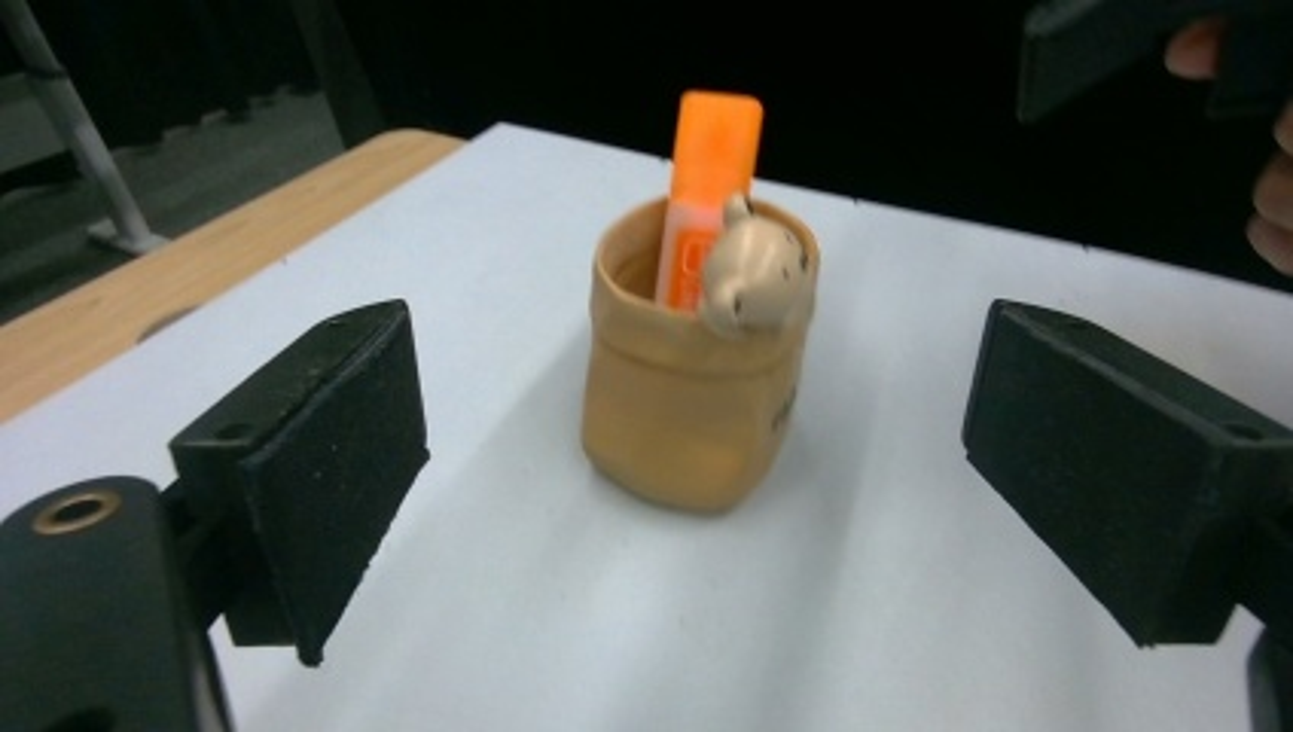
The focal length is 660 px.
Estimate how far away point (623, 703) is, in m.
0.178
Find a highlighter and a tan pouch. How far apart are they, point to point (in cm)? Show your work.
Highlighter: at (721, 117), depth: about 20.9 cm
Tan pouch: at (687, 391), depth: about 19.2 cm
Gap in the image plane: about 8.7 cm
Depth gap = 20.9 - 19.2 = 1.7 cm
Distance = sqrt(gap in the image plane^2 + depth gap^2) = sqrt(8.7^2 + 1.7^2) = 8.9 cm
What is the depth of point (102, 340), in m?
0.310
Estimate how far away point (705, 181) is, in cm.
21.0
